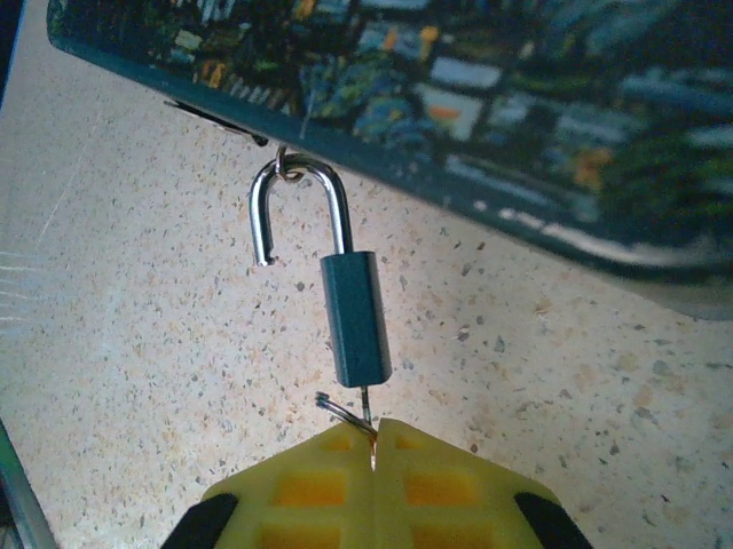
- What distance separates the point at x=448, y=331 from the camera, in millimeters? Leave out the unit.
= 116
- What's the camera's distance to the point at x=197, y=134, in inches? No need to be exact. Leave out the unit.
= 8
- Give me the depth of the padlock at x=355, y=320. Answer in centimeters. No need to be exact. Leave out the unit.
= 8
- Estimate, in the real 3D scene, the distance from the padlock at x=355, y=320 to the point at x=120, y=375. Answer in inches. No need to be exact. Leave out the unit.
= 8
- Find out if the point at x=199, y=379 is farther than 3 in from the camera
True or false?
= true
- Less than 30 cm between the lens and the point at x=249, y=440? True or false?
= true
